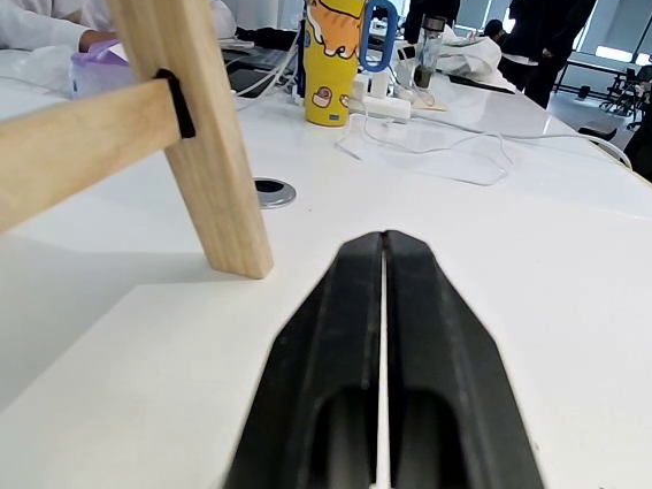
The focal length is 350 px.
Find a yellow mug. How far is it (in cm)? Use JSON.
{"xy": [340, 6], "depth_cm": 47.5}
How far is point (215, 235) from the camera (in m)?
0.204
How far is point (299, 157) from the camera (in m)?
0.430
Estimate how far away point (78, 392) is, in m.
0.145
